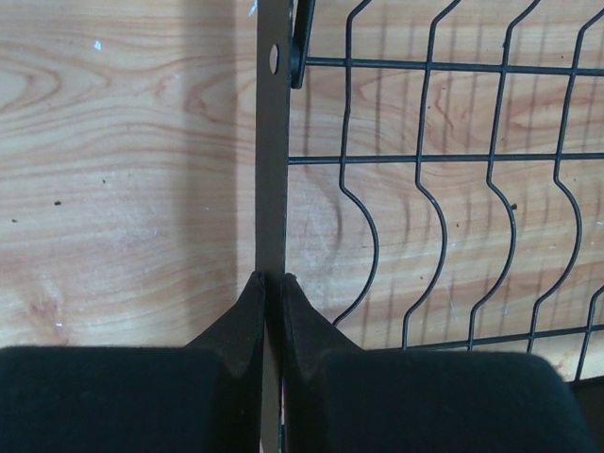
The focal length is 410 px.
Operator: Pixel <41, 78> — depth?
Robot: About 6.0 inches
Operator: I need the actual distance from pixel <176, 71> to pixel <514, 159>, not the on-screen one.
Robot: About 6.8 inches
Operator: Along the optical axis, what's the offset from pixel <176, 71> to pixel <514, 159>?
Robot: About 2.1 inches
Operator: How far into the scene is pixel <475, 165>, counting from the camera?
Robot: About 8.3 inches
